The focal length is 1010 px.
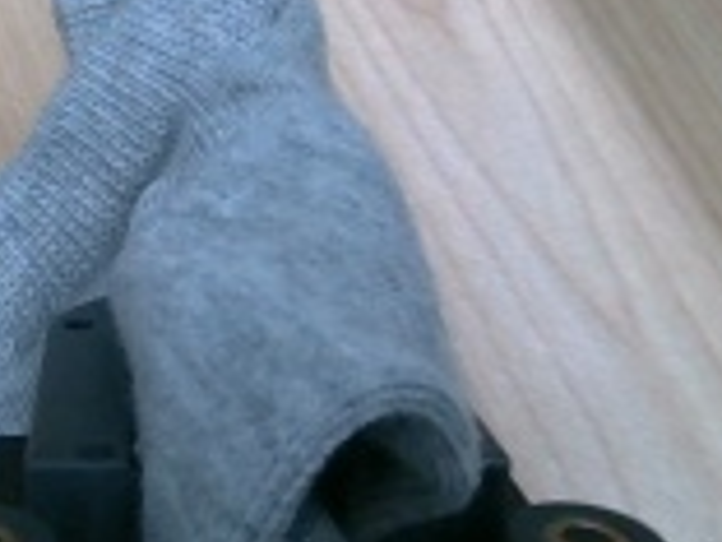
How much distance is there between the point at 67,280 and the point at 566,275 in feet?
0.207

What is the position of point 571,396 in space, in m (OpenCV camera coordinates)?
(0.024, 0.015, 0.127)

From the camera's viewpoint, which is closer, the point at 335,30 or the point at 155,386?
the point at 155,386

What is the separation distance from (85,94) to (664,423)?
0.254 ft

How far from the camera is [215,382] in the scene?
7.3 centimetres

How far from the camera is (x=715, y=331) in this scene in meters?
0.134

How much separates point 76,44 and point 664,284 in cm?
8.1

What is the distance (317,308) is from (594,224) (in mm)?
70

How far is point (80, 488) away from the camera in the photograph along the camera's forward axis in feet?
0.236

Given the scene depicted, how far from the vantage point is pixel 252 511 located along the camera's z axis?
2.67 inches

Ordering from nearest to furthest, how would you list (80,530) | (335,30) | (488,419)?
1. (80,530)
2. (488,419)
3. (335,30)

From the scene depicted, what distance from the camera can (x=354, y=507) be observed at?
79 millimetres

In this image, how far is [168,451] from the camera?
0.072 metres

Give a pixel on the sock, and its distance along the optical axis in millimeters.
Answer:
[215, 243], 82 millimeters

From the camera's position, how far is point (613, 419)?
127 millimetres

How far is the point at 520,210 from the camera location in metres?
0.138

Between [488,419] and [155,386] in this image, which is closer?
[155,386]

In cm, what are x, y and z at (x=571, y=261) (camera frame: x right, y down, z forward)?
(2.5, -0.1, 13.5)
